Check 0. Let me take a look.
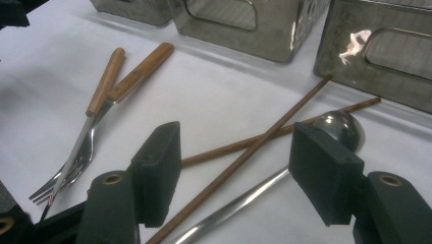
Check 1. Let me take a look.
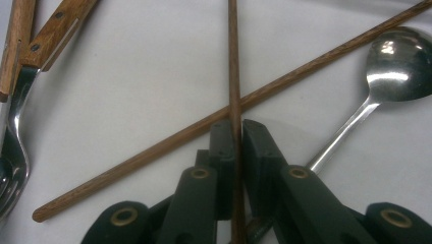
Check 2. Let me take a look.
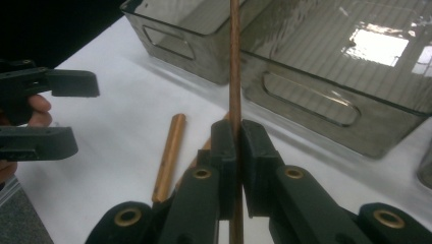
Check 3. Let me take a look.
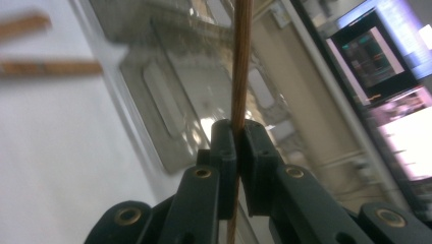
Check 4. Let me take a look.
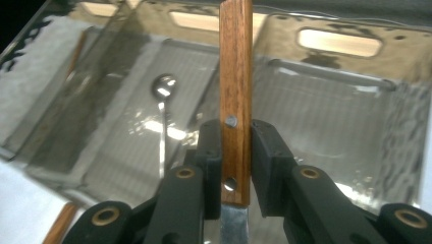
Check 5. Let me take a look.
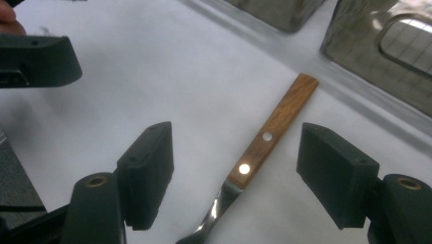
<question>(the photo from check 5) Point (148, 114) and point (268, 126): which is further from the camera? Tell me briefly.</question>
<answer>Point (148, 114), I'd say.</answer>
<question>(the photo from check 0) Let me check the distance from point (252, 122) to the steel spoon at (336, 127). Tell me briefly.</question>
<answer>roughly 6.7 cm</answer>
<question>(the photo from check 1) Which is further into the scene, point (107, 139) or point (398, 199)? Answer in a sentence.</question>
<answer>Point (107, 139) is the more distant one.</answer>
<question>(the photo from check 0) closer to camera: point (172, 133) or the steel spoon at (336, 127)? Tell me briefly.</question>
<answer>point (172, 133)</answer>
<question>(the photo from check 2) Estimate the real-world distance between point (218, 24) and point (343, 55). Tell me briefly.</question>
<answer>Around 18.2 cm, point to point.</answer>
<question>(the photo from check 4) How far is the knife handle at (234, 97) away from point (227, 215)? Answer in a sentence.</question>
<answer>I get 4.6 cm.</answer>
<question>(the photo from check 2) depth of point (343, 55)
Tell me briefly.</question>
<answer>Approximately 26.1 cm.</answer>
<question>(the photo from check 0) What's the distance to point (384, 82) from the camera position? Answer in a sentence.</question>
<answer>The depth is 17.1 cm.</answer>
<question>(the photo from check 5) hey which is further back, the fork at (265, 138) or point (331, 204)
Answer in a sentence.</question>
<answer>I'd go with the fork at (265, 138).</answer>
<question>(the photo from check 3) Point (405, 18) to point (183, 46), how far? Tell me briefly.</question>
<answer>Best guess: 307.3 cm.</answer>
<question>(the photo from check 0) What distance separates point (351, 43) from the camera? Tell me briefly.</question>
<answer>Somewhere near 16.4 cm.</answer>
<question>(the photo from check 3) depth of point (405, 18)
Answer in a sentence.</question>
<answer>Its depth is about 234.8 cm.</answer>
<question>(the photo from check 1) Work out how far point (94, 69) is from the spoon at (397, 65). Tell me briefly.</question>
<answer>Roughly 17.1 cm.</answer>
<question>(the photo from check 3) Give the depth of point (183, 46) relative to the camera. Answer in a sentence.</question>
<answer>That's 30.1 cm.</answer>
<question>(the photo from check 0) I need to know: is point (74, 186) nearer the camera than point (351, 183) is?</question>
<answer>no</answer>
